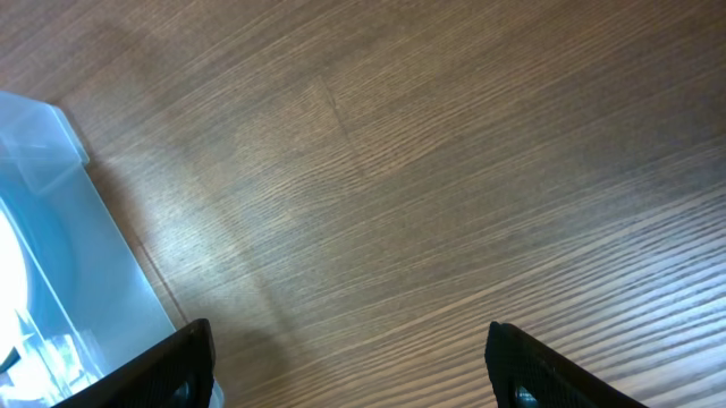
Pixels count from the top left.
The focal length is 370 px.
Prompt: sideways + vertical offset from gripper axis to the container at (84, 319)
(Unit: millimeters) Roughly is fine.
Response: left: 202 millimetres and down: 117 millimetres

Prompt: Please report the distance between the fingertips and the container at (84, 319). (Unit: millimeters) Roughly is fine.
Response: about 270 millimetres

